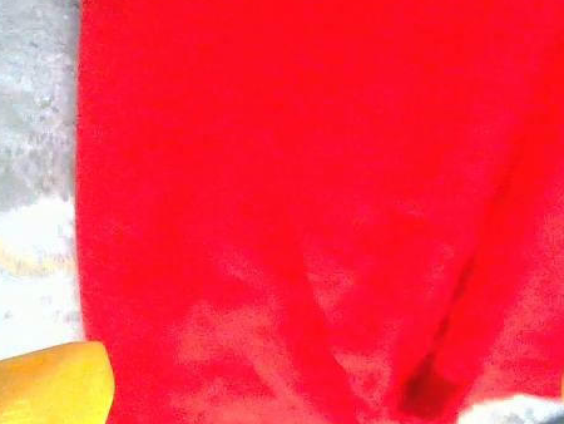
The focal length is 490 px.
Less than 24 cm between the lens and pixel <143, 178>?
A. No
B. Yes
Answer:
B
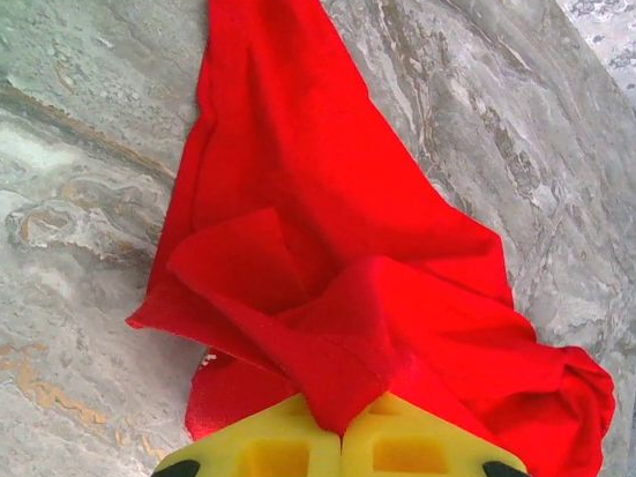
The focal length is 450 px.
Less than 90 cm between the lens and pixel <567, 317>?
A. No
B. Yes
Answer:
B
